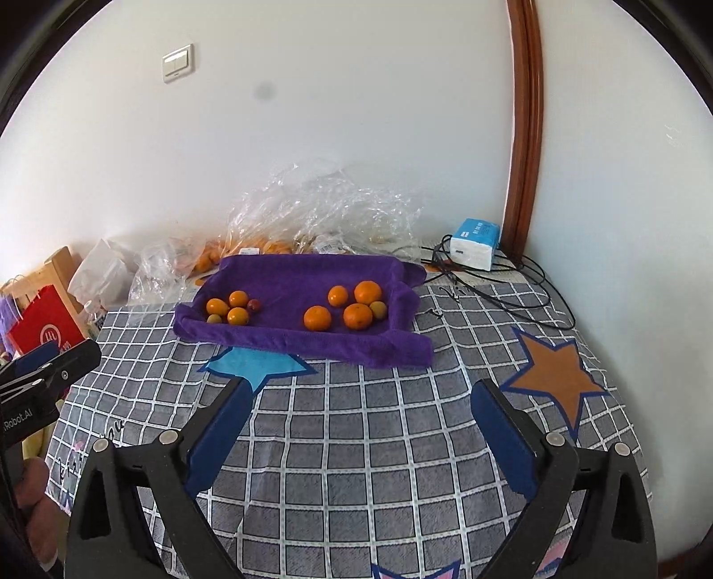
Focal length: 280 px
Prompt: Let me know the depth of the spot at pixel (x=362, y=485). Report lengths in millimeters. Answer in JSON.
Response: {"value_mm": 222}

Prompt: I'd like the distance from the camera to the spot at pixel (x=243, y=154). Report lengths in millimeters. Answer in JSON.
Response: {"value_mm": 516}

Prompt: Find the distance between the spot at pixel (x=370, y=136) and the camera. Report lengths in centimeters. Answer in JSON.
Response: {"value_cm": 51.5}

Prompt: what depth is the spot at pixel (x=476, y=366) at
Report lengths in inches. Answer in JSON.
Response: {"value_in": 12.8}

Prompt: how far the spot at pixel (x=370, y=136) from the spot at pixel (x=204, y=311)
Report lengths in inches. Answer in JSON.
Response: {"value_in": 19.0}

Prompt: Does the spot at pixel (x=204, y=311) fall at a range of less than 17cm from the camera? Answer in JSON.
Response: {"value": false}

